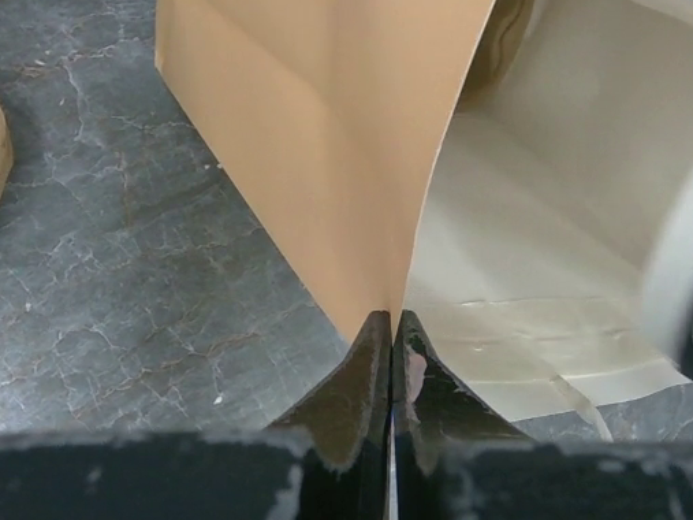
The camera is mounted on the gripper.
* **nearer the camera, the spot at (670, 346) or the spot at (227, 374):** The spot at (670, 346).
* **the spot at (408, 326) z-depth:** 125 millimetres.
* **Euclidean distance the spot at (408, 326) to the spot at (141, 184):** 247 millimetres.
* **sensor-to-spot at (28, 294) distance:** 305 millimetres.
